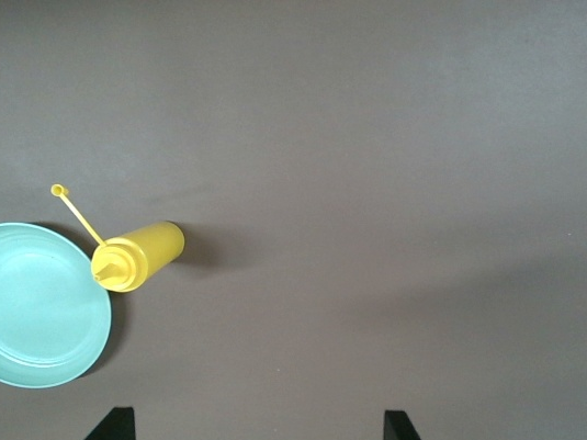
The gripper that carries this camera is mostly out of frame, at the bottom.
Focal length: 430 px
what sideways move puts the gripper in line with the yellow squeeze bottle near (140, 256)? left: 11.6 cm
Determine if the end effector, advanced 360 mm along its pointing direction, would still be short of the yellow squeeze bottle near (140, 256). no
